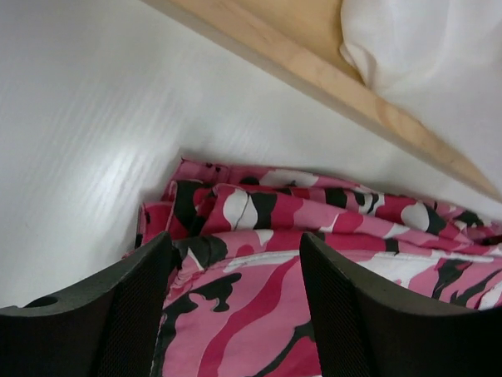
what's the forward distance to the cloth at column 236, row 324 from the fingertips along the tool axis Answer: Around 0.9 in
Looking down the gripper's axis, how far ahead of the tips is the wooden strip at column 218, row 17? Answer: Around 4.1 in
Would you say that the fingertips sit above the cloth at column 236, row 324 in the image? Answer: Yes
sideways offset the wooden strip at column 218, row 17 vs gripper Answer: 0.3 in left
